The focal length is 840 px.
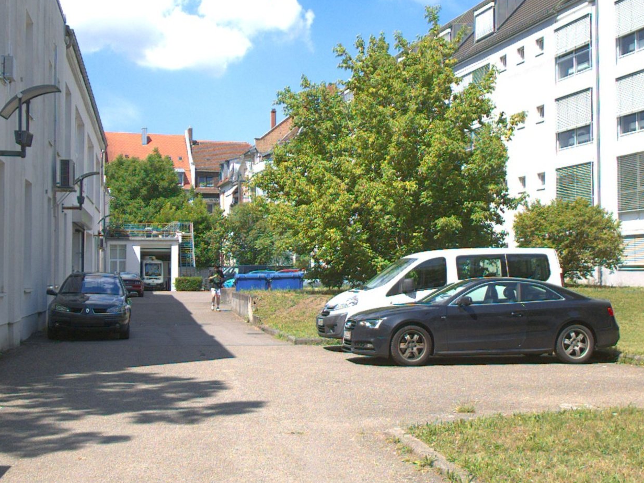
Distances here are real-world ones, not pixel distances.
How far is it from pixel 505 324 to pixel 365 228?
43.9ft

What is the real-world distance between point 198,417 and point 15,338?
8661mm

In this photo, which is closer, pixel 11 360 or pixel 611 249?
pixel 11 360

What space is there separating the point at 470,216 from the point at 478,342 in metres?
11.5

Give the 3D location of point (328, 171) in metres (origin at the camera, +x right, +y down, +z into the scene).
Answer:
(0.18, -2.08, 26.21)

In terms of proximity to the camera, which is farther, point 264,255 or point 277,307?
point 264,255

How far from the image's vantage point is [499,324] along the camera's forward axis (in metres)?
13.5

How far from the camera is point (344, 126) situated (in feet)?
88.4

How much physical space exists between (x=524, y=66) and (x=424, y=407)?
35772 millimetres

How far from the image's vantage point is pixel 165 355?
1538 cm

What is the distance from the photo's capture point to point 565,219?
3067 centimetres

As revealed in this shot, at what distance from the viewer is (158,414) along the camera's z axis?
853 cm

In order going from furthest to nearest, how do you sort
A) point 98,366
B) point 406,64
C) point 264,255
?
point 264,255 → point 406,64 → point 98,366

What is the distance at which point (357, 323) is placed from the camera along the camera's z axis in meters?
13.8

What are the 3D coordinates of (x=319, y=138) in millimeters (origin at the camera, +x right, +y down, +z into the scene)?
(-85, -3127, 26829)

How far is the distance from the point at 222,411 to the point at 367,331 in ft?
16.5

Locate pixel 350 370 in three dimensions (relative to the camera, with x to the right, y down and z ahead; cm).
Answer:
(43, 187, 1280)

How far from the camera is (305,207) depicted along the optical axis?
23.6 m

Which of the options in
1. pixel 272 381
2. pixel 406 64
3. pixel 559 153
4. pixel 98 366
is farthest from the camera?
pixel 559 153

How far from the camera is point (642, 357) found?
14.2 meters

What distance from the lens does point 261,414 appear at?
8575mm

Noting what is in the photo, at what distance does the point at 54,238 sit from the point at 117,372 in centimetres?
1124

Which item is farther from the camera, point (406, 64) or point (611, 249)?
point (611, 249)
